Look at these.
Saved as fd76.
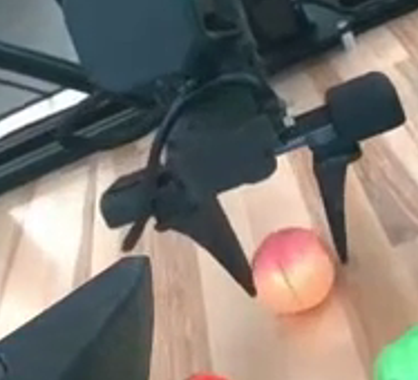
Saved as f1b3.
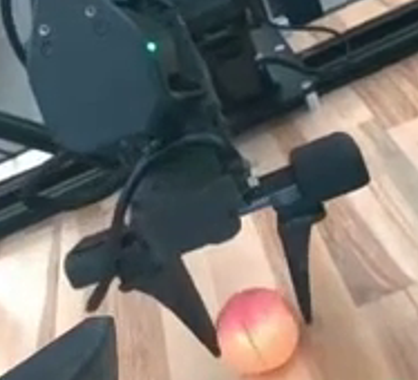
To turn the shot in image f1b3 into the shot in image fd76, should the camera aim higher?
No
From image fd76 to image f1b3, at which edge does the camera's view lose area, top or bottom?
Bottom
